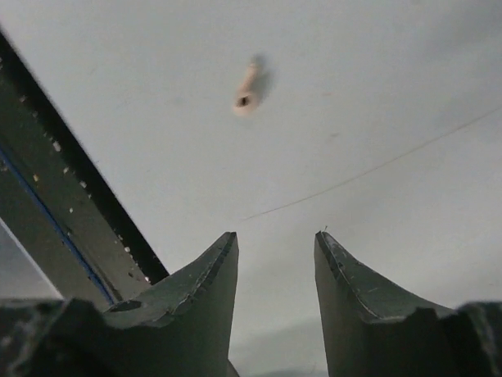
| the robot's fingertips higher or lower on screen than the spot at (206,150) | Lower |
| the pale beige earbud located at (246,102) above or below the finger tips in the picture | Above |
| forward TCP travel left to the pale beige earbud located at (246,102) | 10.8 cm |
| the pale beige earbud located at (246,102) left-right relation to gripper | Left |
